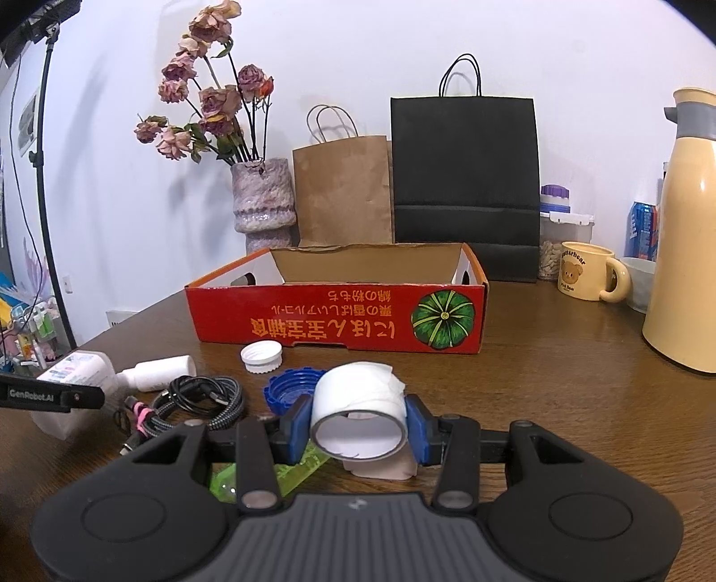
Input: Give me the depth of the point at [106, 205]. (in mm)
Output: Looks like 877 mm.
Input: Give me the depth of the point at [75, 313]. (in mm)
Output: Looks like 1194 mm.
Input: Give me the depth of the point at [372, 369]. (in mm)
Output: Looks like 136 mm.
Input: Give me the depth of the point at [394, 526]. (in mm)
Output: Looks like 49 mm.
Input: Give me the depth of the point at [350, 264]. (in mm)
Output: Looks like 526 mm.
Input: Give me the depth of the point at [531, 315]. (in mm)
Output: Looks like 385 mm.
